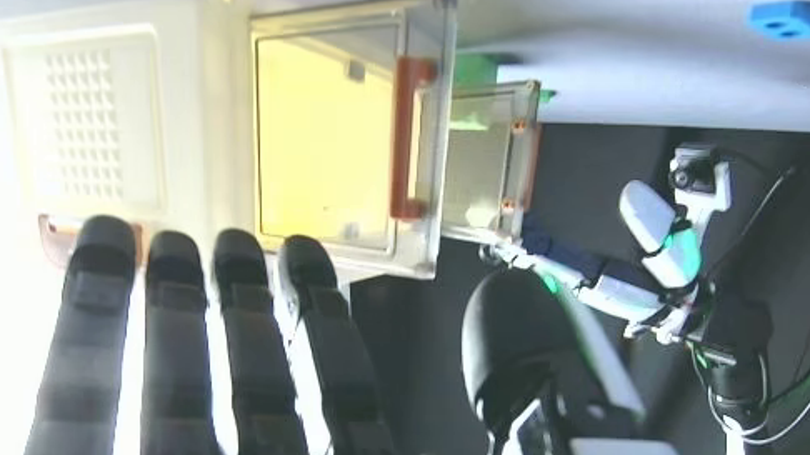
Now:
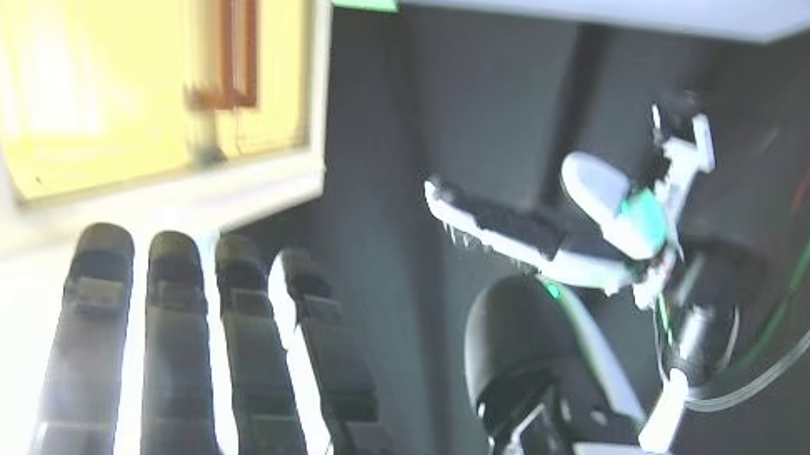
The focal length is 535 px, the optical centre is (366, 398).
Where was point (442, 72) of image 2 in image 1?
[543, 173]
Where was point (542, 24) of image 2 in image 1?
[632, 129]
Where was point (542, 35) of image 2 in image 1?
[632, 139]
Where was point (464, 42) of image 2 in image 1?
[562, 148]
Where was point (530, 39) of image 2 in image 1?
[621, 142]
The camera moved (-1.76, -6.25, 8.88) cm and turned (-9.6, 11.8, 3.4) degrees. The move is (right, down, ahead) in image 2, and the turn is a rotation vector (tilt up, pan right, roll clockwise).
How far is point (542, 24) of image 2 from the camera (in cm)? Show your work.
In image 1: (632, 129)
Lens distortion: too large to triangulate
Depth ≈ 66.8 cm
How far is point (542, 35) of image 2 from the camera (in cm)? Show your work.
In image 1: (632, 139)
Lens distortion: too large to triangulate
Depth ≈ 67.3 cm
